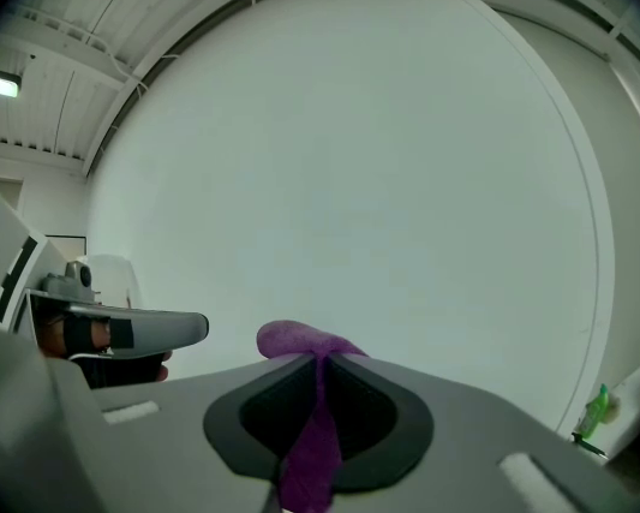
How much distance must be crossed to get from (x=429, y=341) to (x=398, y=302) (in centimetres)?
9.5

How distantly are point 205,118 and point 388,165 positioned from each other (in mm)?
597

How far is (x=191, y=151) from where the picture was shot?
0.474 m

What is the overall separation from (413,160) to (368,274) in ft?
0.726

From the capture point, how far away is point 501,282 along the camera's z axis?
0.753 feet

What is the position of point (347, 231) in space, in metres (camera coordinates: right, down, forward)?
(0.048, -0.045, 0.316)

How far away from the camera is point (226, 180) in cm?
41.2

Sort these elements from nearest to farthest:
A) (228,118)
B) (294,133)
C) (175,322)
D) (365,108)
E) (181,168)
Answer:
(175,322) < (365,108) < (294,133) < (228,118) < (181,168)

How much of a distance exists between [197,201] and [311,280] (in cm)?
39.7

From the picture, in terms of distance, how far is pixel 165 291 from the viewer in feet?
1.662

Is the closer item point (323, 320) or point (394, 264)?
point (394, 264)

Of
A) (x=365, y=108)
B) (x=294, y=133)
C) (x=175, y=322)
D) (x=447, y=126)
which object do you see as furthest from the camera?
(x=294, y=133)

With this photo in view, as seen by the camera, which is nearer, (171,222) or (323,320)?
(323,320)

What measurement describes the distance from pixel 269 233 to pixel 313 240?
99 millimetres

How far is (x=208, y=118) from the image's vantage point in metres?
0.459

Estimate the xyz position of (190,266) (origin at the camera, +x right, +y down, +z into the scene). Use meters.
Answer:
(-0.364, 0.024, 0.454)

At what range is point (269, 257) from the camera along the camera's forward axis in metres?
0.365

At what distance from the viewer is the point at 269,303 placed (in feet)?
1.196

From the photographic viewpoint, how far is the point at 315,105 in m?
0.341

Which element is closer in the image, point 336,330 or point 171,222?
point 336,330

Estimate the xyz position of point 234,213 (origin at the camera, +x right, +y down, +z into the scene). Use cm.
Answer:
(-19.8, -10.1, 39.9)

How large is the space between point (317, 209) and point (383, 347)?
0.282 metres

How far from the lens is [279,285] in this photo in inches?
14.08
